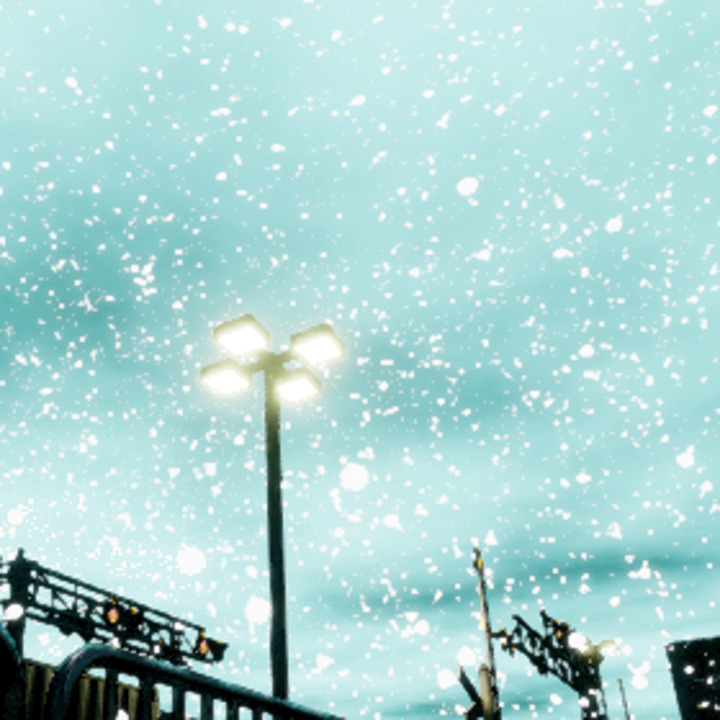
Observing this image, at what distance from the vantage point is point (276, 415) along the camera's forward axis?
13263mm

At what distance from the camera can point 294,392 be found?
47.9 ft

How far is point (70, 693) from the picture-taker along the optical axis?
1121 mm

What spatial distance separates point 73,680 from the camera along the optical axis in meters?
1.13

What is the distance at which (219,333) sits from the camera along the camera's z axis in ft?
42.7

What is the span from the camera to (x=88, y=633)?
20.4 meters

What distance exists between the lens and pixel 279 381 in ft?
47.2

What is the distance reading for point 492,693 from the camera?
14119mm
